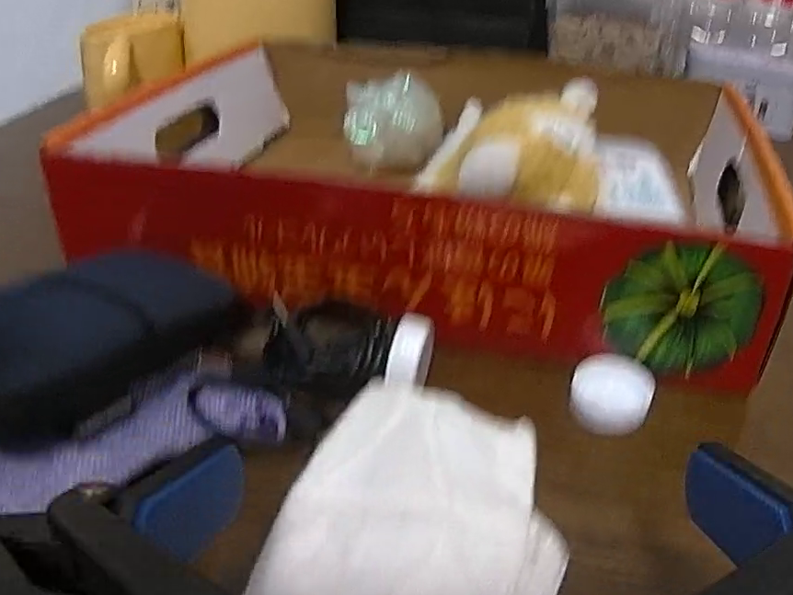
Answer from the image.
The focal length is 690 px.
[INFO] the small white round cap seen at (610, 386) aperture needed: 3cm
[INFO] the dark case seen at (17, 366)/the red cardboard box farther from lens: the red cardboard box
